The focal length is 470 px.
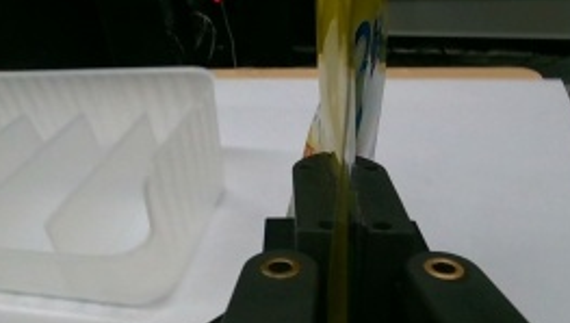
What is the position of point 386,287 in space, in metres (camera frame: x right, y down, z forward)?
(0.017, 0.021, 0.078)

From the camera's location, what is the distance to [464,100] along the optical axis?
436mm

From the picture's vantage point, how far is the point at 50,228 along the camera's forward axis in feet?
0.896

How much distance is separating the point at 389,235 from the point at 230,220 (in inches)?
10.50

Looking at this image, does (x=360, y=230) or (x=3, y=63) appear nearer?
(x=360, y=230)

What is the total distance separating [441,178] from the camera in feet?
1.133

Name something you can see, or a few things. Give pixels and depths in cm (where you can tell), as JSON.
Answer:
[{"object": "pouch", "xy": [354, 46]}, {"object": "tray", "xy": [31, 185], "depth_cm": 33.8}]

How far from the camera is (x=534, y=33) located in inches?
61.97

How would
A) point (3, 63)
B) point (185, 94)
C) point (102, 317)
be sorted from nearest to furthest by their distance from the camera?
point (102, 317) → point (185, 94) → point (3, 63)

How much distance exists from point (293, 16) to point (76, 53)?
0.767m

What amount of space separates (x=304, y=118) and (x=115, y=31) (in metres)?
1.247

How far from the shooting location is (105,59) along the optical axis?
1.518 m

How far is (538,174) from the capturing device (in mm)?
336

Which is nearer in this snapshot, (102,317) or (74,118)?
(102,317)

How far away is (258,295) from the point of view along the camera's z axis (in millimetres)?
65

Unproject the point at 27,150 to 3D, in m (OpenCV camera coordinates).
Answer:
(-0.208, -0.009, 0.383)

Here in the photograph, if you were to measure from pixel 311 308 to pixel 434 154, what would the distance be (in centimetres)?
33.2

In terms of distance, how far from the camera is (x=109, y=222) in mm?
335
